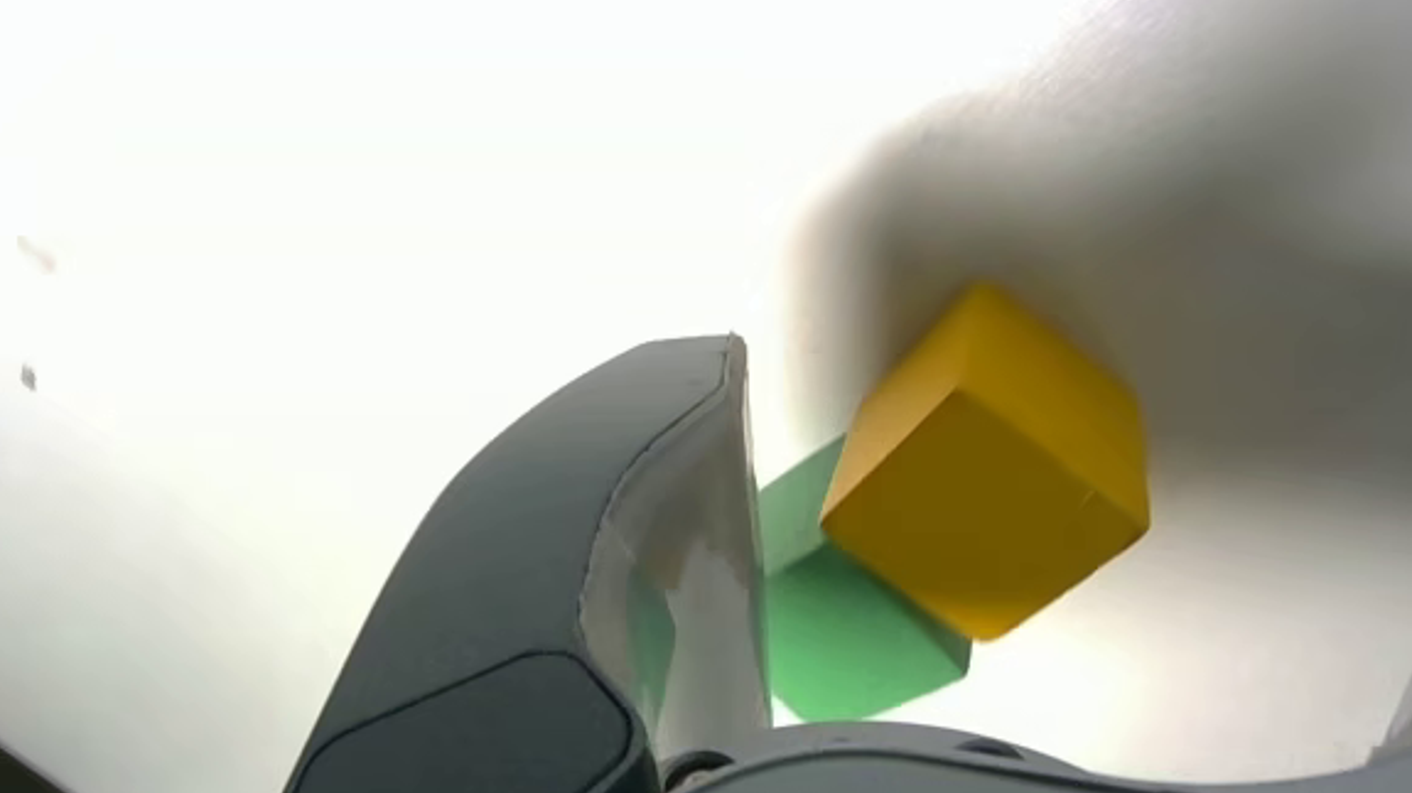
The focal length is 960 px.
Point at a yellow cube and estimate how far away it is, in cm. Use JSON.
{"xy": [993, 482], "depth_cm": 15.4}
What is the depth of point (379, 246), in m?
0.213
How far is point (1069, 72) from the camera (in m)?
0.153
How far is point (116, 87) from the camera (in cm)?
20.9
